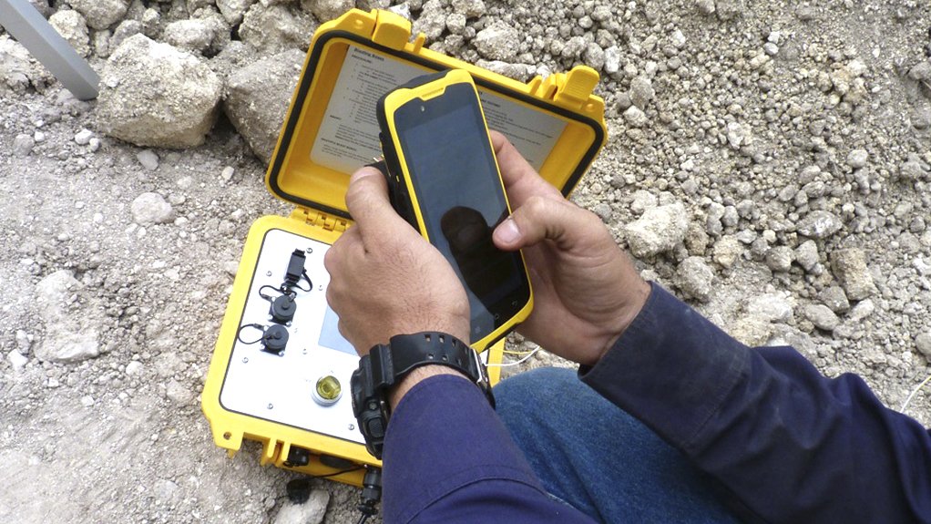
**would the large gray rock at (157, 95) be more than 0.21 metres across
Options: No | Yes**
No

**Can u tell how long the yellow case lid is
Options: 0.383 metres | 0.239 metres | 0.615 metres**
0.239 metres

**In this picture, how far from the camera is the yellow case lid?
Options: 1.641 metres | 1.122 metres | 0.766 metres | 0.524 metres**
0.766 metres

**How big is the small stone at (658, 230) along its longest side?
Options: 0.029 metres | 0.061 metres**
0.061 metres

**How far off is the large gray rock at (157, 95) from whoever took this picture?
Options: 0.527 metres | 0.881 metres**
0.881 metres

**Depth of the small stone at (658, 230) from the viewer?
Options: 3.651 metres | 0.978 metres | 1.889 metres**
0.978 metres

**Tell me if the rugged smartphone would slide into a 0.2 metres opening without touching the sides.
Options: Yes | No**
Yes

**Not the pixel distance, the real one: how far is the wristwatch at (401, 364) from the yellow case lid at (391, 62)?
Options: 0.509 metres | 0.239 metres**
0.239 metres

